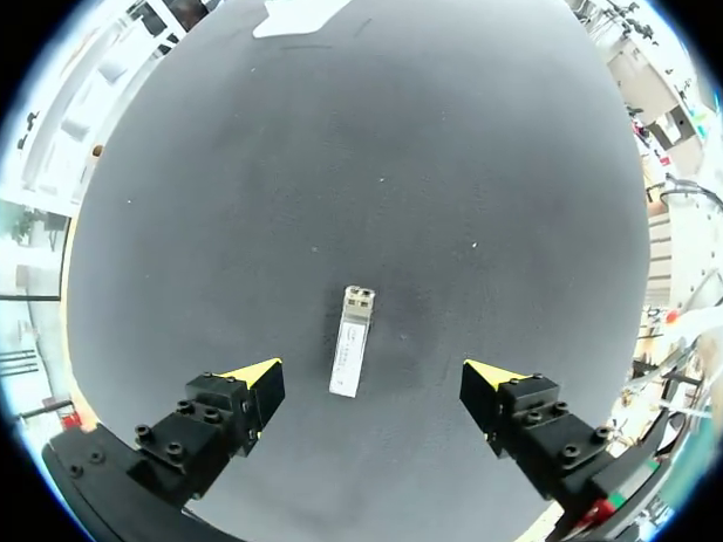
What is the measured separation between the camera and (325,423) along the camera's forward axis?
0.406 feet

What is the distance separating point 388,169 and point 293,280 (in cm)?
8.2

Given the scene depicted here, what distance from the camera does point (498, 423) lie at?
6.5 cm

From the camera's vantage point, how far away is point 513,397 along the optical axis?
0.061m

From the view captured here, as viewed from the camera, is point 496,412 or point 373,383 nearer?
point 496,412

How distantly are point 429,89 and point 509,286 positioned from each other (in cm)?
14.3

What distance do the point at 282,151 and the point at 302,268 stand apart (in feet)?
0.253

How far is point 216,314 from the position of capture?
134 mm

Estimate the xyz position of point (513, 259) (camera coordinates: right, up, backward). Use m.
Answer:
(0.088, 0.007, -0.123)

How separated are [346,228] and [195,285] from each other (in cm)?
10.7

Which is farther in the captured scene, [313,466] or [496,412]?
[313,466]

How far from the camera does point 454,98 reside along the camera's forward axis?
0.133 m

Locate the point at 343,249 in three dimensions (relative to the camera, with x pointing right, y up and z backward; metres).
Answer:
(-0.009, 0.011, -0.131)

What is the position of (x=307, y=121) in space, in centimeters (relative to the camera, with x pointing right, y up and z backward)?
(-3.6, 9.9, -13.9)

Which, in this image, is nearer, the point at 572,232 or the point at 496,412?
the point at 496,412

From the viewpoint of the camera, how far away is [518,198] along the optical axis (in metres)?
0.125

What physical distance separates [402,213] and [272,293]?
0.084m

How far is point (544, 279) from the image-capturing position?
0.120 m

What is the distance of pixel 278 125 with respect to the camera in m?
0.140

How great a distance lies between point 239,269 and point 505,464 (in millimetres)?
223

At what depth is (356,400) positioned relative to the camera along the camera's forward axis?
0.124 meters
